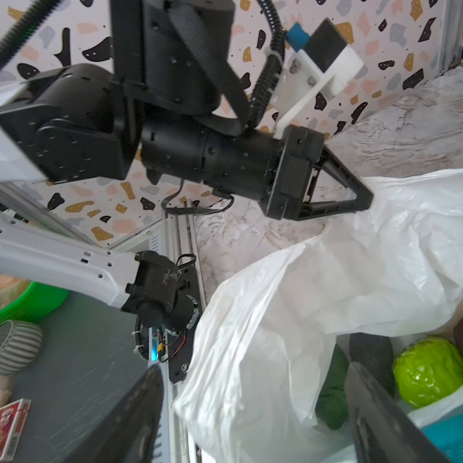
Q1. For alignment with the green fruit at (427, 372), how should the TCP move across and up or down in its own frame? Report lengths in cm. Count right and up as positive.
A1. (17.3, -14.7)

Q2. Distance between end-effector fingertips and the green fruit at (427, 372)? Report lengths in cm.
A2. 25.0

